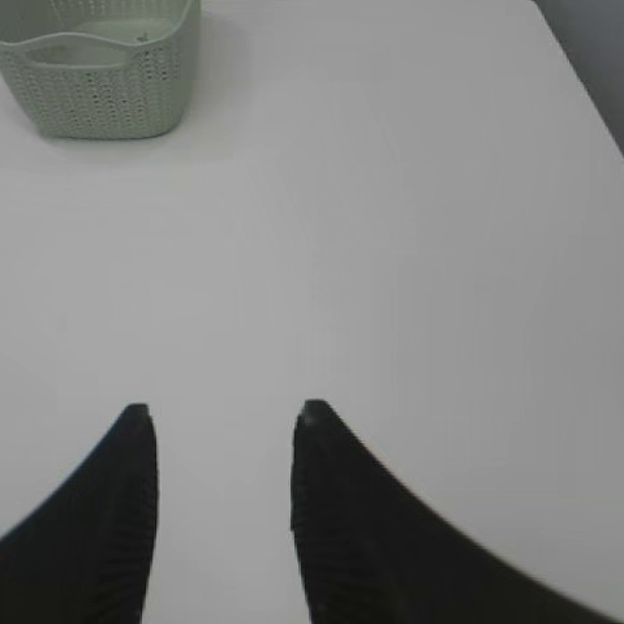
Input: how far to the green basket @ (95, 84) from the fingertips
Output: The fingertips are 39.5 cm from the green basket.
